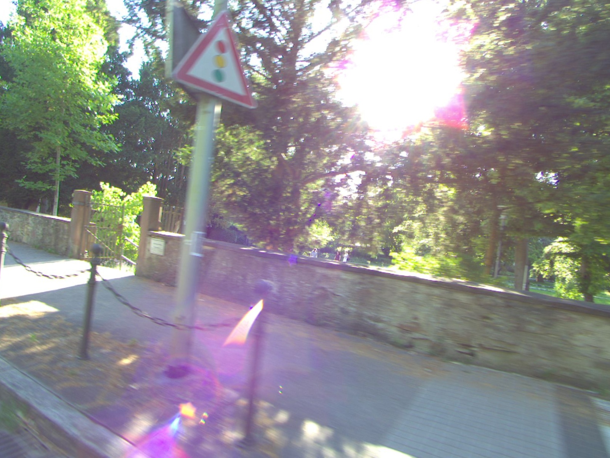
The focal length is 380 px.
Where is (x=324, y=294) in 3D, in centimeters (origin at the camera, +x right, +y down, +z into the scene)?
(28, 92, 547)

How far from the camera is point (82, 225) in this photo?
9122 millimetres

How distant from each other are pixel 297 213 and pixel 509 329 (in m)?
5.05

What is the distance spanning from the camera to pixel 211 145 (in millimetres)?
3399

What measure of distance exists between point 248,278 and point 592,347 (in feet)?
14.8

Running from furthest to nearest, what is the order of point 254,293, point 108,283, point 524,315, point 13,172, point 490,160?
point 13,172, point 108,283, point 254,293, point 490,160, point 524,315

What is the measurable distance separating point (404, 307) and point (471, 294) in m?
0.82

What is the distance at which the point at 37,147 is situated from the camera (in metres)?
15.3

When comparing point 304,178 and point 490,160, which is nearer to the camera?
point 490,160

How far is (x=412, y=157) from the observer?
5.65m

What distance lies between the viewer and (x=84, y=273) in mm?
7363

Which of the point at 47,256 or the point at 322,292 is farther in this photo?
the point at 47,256

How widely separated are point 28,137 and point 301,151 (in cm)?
1639

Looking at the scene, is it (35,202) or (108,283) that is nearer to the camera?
(108,283)

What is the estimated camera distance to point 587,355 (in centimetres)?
389

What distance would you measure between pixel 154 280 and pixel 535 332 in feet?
20.8

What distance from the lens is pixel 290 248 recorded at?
8475 mm

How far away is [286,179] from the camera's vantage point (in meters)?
7.80

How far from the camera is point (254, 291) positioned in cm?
612

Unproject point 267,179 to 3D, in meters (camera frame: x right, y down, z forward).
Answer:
(-0.76, -0.97, 7.61)

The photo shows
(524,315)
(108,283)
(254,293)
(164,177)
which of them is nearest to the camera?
(524,315)

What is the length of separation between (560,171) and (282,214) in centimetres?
467

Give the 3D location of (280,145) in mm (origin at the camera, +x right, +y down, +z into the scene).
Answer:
(-460, -1482, 7034)
